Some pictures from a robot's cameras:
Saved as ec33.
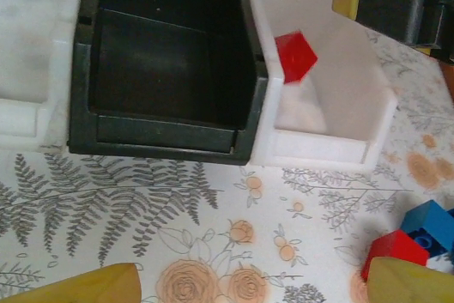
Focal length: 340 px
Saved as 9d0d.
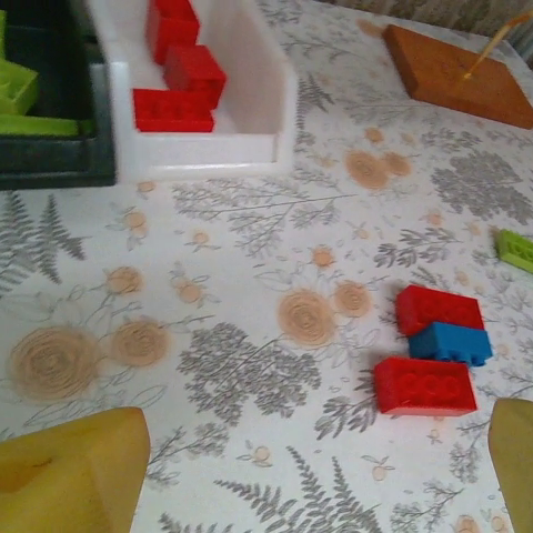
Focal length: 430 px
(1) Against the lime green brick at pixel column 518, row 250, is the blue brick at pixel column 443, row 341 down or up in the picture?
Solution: Down.
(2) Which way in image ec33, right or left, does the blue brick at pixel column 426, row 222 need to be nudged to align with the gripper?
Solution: Left.
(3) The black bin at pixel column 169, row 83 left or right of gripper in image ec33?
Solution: Left.
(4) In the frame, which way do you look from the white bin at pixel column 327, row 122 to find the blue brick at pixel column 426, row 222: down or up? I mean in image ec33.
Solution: Down.
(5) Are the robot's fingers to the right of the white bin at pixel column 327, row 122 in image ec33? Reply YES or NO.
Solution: NO.
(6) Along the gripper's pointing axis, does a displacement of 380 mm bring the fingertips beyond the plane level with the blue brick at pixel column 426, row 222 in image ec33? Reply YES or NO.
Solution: YES.
